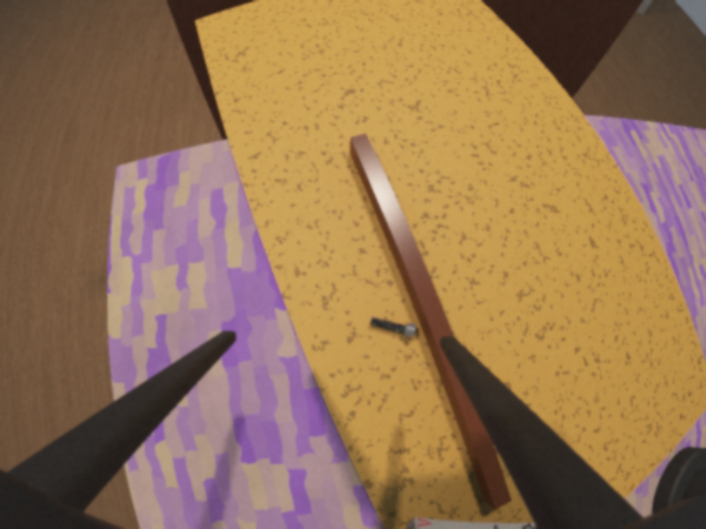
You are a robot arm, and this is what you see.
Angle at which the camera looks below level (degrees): 73 deg
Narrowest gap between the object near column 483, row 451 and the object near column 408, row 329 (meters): 0.004 meters
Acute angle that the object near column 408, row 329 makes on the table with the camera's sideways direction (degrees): 15 deg
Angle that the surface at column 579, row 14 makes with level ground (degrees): 90 deg
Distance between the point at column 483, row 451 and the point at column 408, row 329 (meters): 0.091 meters
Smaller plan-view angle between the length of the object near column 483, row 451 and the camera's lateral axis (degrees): 70 deg
